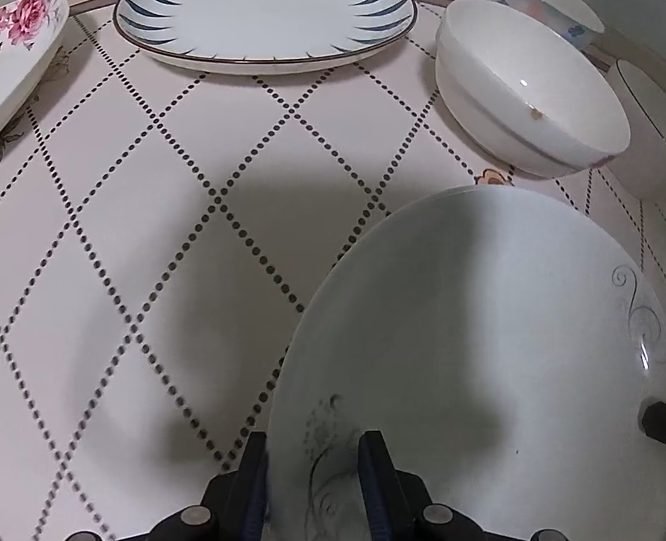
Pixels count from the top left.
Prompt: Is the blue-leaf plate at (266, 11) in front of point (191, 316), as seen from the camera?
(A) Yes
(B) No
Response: (B)

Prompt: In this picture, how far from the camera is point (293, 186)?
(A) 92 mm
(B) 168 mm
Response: (B)

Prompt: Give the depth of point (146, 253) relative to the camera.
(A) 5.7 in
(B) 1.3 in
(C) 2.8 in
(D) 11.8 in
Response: (A)

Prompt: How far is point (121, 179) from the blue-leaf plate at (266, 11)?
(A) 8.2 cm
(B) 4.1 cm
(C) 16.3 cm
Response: (C)

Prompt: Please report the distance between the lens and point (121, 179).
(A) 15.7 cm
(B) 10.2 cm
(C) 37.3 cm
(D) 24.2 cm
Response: (A)

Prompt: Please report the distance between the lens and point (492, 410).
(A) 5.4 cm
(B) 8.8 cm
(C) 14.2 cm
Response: (C)

